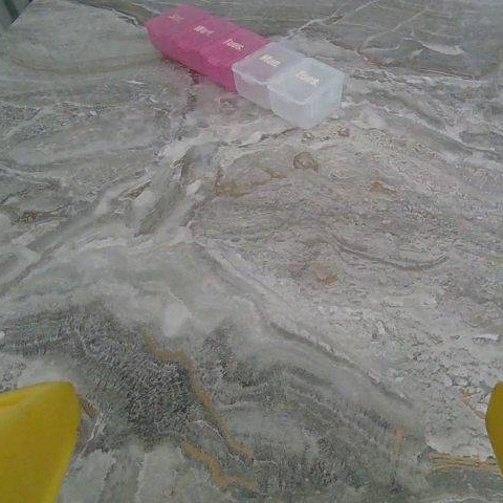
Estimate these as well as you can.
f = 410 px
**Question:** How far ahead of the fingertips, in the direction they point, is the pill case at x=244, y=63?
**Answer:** ~0.198 m

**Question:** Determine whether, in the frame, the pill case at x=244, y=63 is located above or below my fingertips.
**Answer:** above

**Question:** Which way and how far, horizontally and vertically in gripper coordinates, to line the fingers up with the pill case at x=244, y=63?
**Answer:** 0.022 m left / 0.068 m up

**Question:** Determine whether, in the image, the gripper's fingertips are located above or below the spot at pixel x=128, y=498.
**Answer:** above

